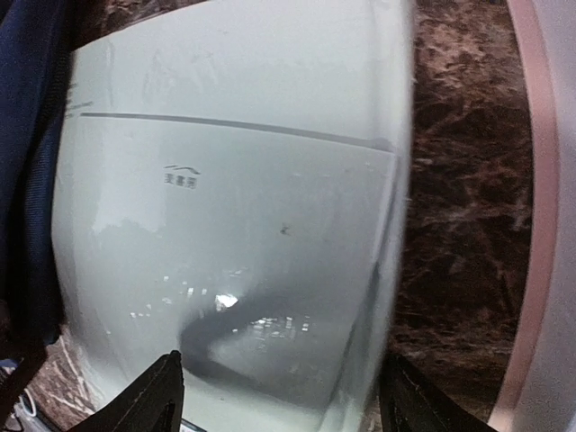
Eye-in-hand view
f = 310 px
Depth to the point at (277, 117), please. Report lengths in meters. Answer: Around 0.089 meters.
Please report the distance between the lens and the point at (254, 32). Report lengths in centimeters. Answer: About 8.9 centimeters from the camera.
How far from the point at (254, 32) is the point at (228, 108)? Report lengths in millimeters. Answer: approx 27 millimeters
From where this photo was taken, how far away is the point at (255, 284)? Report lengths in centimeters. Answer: Close to 9.7 centimeters.
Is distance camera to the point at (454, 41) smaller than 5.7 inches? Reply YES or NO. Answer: YES
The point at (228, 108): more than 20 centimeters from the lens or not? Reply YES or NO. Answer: NO
